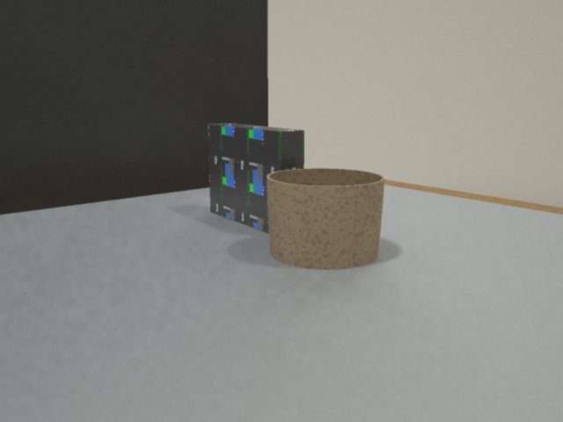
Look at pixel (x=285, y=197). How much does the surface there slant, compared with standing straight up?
approximately 1 degree

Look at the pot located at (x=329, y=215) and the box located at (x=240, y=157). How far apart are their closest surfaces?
approximately 1.0 cm

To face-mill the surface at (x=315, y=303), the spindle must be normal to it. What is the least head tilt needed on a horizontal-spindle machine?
approximately 90 degrees

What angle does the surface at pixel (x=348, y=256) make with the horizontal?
approximately 87 degrees

